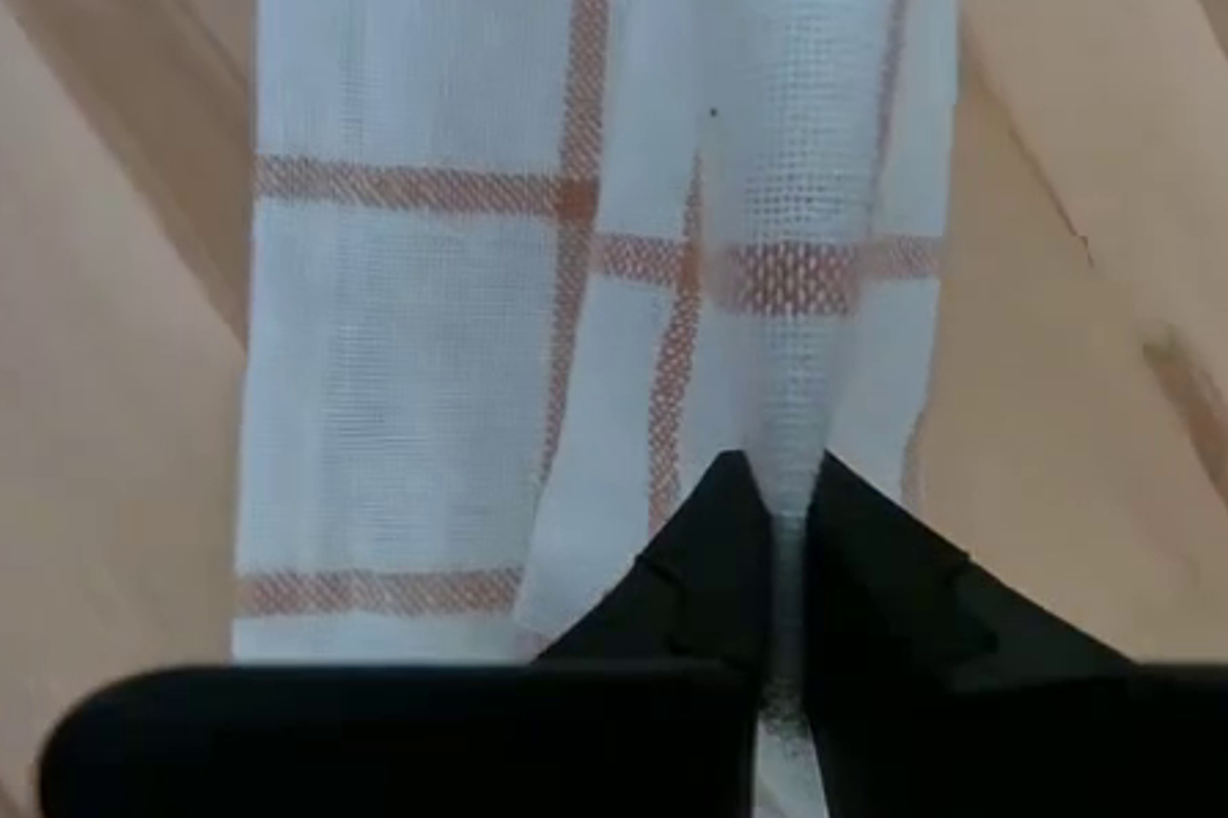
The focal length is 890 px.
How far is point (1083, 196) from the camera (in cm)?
16.2
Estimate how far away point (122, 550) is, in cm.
13.9
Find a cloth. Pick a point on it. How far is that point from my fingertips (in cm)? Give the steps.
Where the fingertips would meet: at (782, 500), depth ≈ 11.0 cm
Cloth: at (611, 34), depth ≈ 14.4 cm
Forward = object depth - fingertip depth = 14.4 - 11.0 = 3.4 cm
Right of the fingertips ≈ -2.4 cm
Down from the fingertips ≈ -6.9 cm
Total distance = √(forward² + right² + down²) = √(3.4² + (-2.4)² + (-6.9)²) = 8.1 cm
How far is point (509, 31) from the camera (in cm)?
14.4
